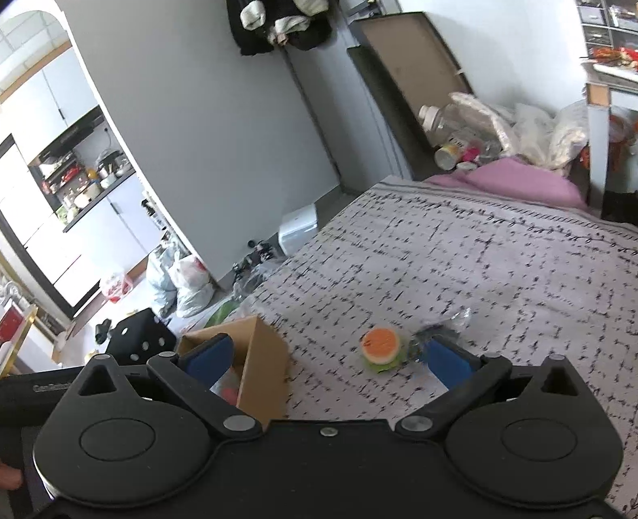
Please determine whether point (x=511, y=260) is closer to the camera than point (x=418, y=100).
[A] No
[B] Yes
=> B
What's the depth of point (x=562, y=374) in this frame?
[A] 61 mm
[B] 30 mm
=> A
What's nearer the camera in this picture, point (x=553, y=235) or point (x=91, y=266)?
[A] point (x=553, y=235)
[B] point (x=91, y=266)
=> A
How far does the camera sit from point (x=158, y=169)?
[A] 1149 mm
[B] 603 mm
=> A
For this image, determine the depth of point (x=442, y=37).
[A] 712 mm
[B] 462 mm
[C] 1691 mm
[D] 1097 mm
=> A
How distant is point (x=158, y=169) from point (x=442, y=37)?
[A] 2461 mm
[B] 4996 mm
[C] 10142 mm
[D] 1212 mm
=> D
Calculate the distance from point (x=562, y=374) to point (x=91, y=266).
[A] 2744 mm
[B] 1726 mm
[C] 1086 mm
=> A
